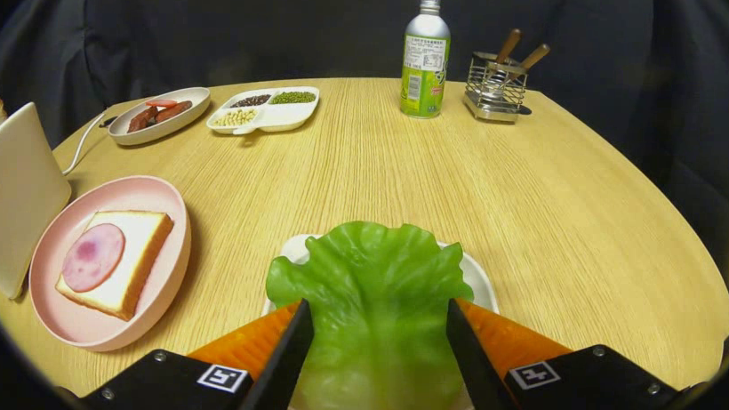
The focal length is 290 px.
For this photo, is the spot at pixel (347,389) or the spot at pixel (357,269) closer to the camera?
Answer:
The spot at pixel (347,389).
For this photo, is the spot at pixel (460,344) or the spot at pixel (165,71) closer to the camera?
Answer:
The spot at pixel (460,344).
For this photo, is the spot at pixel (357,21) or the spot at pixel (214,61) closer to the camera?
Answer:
The spot at pixel (357,21).
